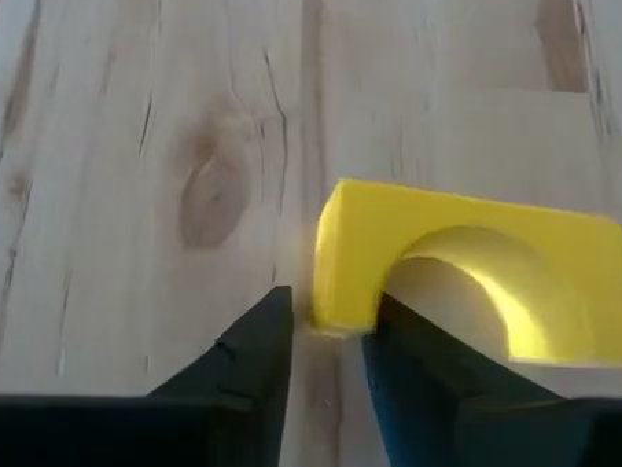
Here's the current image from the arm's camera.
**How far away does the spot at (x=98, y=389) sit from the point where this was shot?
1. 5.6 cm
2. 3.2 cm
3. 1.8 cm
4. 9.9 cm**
4.

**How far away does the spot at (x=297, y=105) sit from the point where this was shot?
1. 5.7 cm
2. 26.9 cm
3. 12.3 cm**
3.

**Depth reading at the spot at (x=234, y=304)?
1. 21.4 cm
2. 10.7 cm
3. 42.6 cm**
2.

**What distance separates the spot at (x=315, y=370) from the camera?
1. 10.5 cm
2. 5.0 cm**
1.

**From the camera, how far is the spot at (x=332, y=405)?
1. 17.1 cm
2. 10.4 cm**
2.

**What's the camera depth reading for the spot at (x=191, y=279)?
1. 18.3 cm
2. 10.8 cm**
2.

